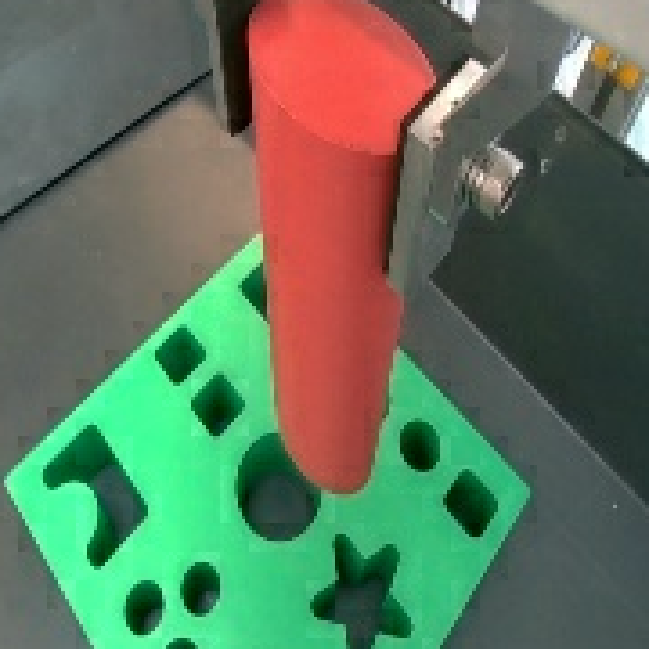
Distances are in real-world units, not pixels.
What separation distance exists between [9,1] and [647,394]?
1.822 feet

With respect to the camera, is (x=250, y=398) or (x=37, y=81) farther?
(x=37, y=81)

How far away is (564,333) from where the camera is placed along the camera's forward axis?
1.366 feet

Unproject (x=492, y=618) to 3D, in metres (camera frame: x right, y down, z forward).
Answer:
(0.108, 0.142, 0.375)

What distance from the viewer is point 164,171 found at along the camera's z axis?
1.665ft

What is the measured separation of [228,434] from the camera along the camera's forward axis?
0.358m

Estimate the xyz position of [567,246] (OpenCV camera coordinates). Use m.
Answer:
(0.167, -0.040, 0.393)

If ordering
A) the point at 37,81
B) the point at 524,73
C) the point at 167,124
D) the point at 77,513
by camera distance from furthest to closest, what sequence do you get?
the point at 167,124
the point at 37,81
the point at 77,513
the point at 524,73

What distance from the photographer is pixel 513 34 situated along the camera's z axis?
0.315 ft

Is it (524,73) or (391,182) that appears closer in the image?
(524,73)

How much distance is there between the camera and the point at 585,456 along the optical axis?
426mm

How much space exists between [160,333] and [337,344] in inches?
9.69

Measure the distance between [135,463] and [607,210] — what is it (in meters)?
0.322

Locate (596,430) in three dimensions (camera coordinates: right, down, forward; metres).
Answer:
(0.199, 0.058, 0.423)

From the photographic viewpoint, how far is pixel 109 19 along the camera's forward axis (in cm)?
50.8

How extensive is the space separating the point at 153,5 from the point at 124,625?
1.392ft

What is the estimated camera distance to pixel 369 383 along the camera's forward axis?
18.6 cm

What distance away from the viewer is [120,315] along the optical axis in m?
0.443

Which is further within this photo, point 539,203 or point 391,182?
point 539,203

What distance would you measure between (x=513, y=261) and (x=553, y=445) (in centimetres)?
10.7

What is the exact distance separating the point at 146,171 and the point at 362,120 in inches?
16.88

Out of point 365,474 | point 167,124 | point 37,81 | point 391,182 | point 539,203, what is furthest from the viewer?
point 167,124

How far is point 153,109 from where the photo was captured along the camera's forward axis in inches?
21.14
